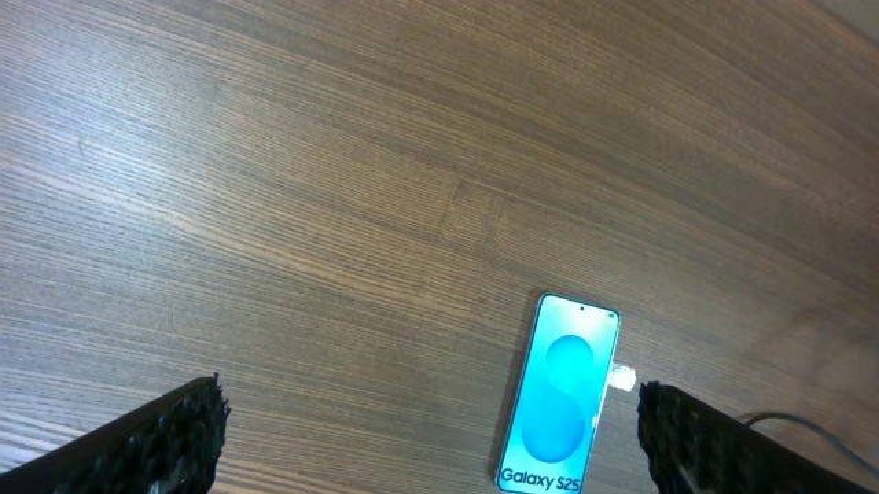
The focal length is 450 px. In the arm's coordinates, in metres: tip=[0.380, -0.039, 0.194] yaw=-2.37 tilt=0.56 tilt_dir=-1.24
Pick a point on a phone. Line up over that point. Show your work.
Phone: at (574, 328)
Where the gripper would land: (357, 312)
Gap right in the picture ≈ 0.159 m
Gap up in the picture ≈ -0.014 m
Picture right, in the arm's axes = (cos(yaw), sin(yaw)) = (cos(-2.37), sin(-2.37)) = (-0.717, -0.697)
Picture up, in the arm's axes = (-sin(yaw), cos(yaw)) = (0.697, -0.717)
Move = gap right × picture right + gap up × picture up = 0.159 × (-0.717, -0.697) + (-0.014) × (0.697, -0.717) = (-0.124, -0.101) m
Target = tip + move = (0.380, -0.039) + (-0.124, -0.101) = (0.256, -0.140) m
Length of the move = √((-0.124)² + (-0.101)²) = 0.160 m
Already lined up (within 0.02 m)? 0.160 ≥ 0.02, so no
